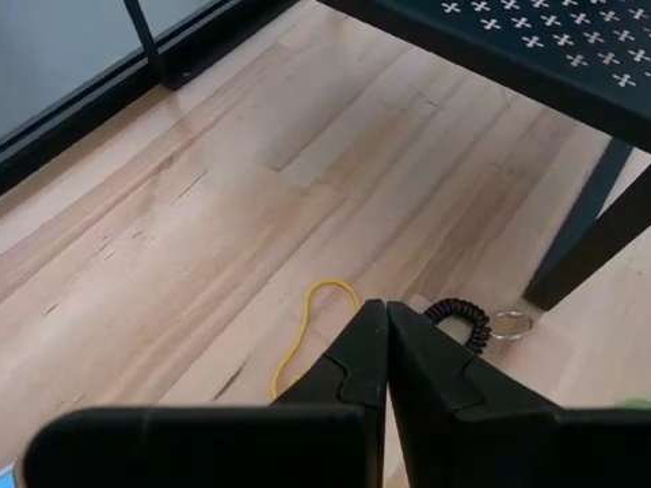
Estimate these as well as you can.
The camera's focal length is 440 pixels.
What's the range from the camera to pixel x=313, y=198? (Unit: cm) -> Around 28.5 cm
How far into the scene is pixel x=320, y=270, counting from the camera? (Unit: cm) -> Around 25.8 cm
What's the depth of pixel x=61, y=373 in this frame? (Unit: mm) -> Around 233 mm
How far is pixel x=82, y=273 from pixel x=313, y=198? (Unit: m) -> Around 0.145 m
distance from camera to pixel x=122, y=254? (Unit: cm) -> Around 26.8 cm
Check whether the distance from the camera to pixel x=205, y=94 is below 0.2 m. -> No
